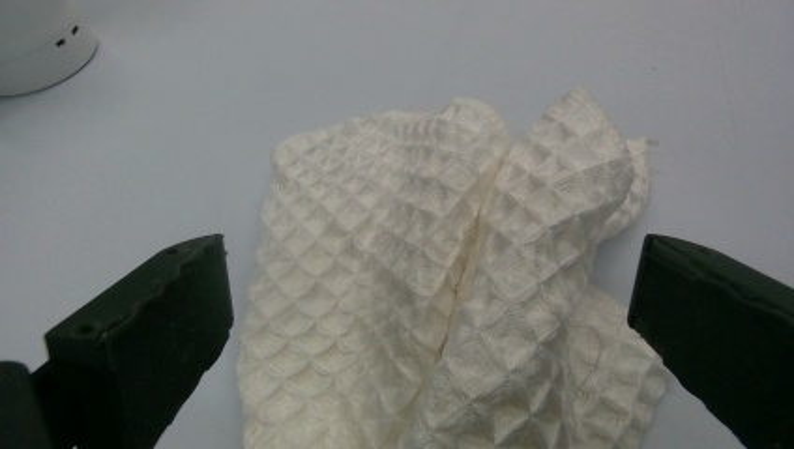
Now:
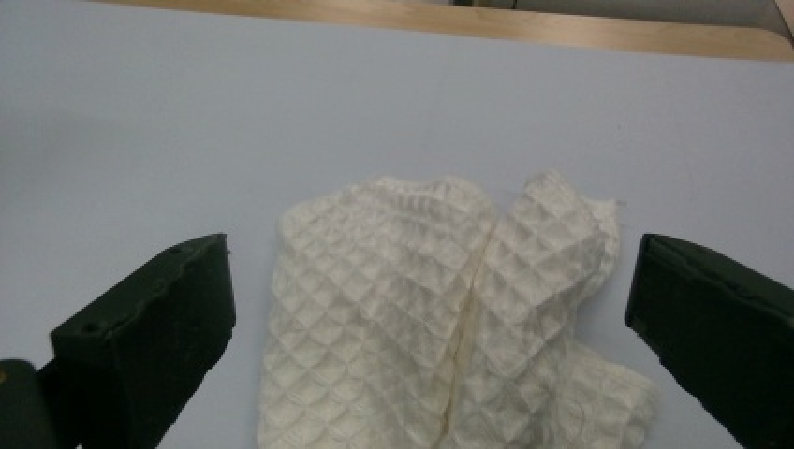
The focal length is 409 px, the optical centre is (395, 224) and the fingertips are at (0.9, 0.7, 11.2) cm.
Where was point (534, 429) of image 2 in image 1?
[541, 359]
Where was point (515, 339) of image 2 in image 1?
[525, 260]
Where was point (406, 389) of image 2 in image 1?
[399, 320]
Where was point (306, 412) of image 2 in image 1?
[290, 344]
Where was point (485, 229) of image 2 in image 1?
[498, 154]
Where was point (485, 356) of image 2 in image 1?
[489, 278]
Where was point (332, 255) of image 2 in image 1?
[328, 183]
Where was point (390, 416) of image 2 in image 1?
[380, 350]
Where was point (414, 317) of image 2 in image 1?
[412, 242]
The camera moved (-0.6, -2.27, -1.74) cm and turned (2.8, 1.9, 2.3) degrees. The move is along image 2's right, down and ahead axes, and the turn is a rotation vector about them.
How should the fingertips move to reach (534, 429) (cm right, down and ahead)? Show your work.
Same point in image 1: (541, 359)
Lens distortion: small
Without the rotation = (541, 359) rotated by (-2.8, -1.9, -2.3) degrees = (534, 374)
Disparity in y = 374 − 429 = -55 px
Pixels from centre = 374 − 224 = 150 px
Depth = (focal length × move down − pixels from centre × move ahead) ÷ disparity = (409 × (-2.27) − 150 × (-1.74)) ÷ (-55) = (-928.43 − (-261)) ÷ (-55) = -667.43 ÷ (-55) = 12.1 cm
Right of the camera = (x − centre x) × depth ÷ focal length = (534 − 395) × 12.1 ÷ 409 = 4.1 cm
Down from the camera = (y − centre y) × depth ÷ focal length = (429 − 224) × 12.1 ÷ 409 = 6.1 cm
From the fingertips = (right, down, depth) − fingertips = (4.1, 6.1, 12.1) − (0.9, 0.7, 11.2) = (3.2, 5.4, 0.9) cm
Is that point where the fingertips would close? no
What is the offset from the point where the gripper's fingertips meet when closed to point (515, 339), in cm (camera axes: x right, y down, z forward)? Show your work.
Same point in image 1: (525, 260)
Lens distortion: small
Without the rotation = (525, 260) rotated by (-2.8, -1.9, -2.3) degrees = (513, 275)
Disparity in y = 275 − 339 = -64 px
Pixels from centre = 275 − 224 = 51 px
Depth = (focal length × move down − pixels from centre × move ahead) ÷ disparity = (409 × (-2.27) − 51 × (-1.74)) ÷ (-64) = (-928.43 − (-88.74)) ÷ (-64) = -839.69 ÷ (-64) = 13.1 cm
Right of the camera = (x − centre x) × depth ÷ focal length = (515 − 395) × 13.1 ÷ 409 = 3.8 cm
Down from the camera = (y − centre y) × depth ÷ focal length = (339 − 224) × 13.1 ÷ 409 = 3.7 cm
From the fingertips = (right, down, depth) − fingertips = (3.8, 3.7, 13.1) − (0.9, 0.7, 11.2) = (2.9, 3.0, 1.9) cm
Is that point where the fingertips would close? no
